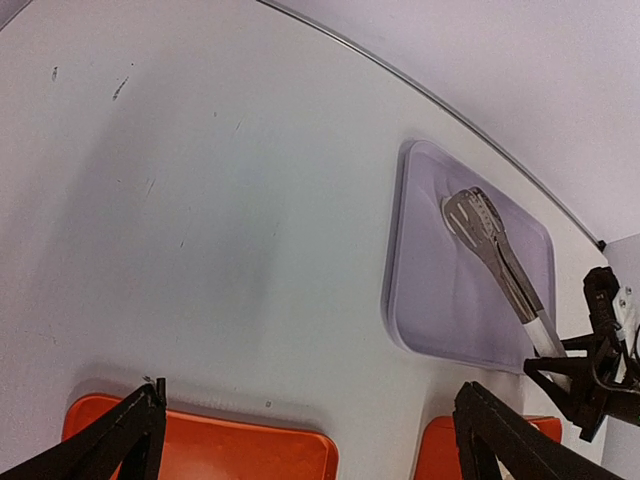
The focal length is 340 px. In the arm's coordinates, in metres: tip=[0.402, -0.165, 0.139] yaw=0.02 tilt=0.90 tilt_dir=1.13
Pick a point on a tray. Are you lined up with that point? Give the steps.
Tray: at (430, 294)
Where the gripper would land, going straight down: (212, 374)
Error right in the picture ≈ 0.192 m
Error up in the picture ≈ 0.065 m
Picture right, in the arm's axes = (cos(yaw), sin(yaw)) = (cos(0.02), sin(0.02)) = (1.000, 0.020)
Picture up, in the arm's axes = (-sin(yaw), cos(yaw)) = (-0.020, 1.000)
Move = error right × picture right + error up × picture up = 0.192 × (1.000, 0.020) + 0.065 × (-0.020, 1.000) = (0.191, 0.069) m
Target = tip + move = (0.402, -0.165) + (0.191, 0.069) = (0.593, -0.096) m
Distance to move = √(0.191² + 0.069²) = 0.203 m
Lined up (within 0.02 m)? 0.203 ≥ 0.02, so no
